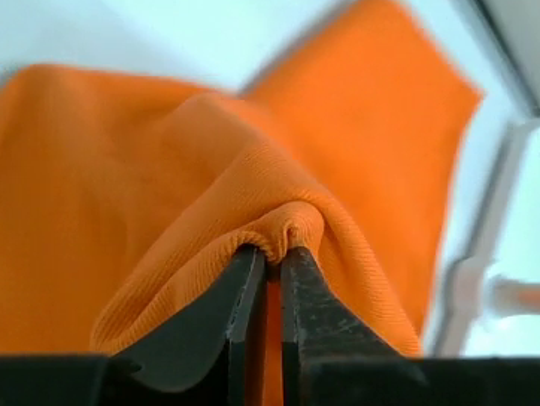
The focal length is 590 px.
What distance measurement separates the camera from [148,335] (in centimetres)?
9.0

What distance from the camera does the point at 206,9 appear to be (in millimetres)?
343

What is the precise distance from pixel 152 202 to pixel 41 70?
8.5 cm

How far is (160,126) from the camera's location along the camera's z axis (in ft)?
0.896

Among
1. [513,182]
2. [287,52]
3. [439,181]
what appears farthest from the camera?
[513,182]

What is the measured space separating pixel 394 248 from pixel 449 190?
0.282 ft

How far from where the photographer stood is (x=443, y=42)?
49.0cm

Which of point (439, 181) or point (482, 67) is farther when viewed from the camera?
point (482, 67)

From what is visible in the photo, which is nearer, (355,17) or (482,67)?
(355,17)

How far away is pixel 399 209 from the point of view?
39.8cm

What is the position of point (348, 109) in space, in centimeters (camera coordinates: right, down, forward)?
(5.2, -6.1, 38.2)

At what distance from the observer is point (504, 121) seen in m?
0.537

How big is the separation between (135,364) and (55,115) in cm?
21.5

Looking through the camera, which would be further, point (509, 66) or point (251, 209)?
point (509, 66)

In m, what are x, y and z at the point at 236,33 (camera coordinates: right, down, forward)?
(-0.020, -0.103, 0.355)

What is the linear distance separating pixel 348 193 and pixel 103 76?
164mm

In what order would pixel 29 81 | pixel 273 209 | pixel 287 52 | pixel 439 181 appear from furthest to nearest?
pixel 439 181, pixel 287 52, pixel 29 81, pixel 273 209

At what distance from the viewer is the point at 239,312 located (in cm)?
9.8

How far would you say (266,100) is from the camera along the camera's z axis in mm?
349

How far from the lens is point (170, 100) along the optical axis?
29.8 centimetres

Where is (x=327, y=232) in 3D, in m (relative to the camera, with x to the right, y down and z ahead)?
(0.016, 0.008, 0.161)
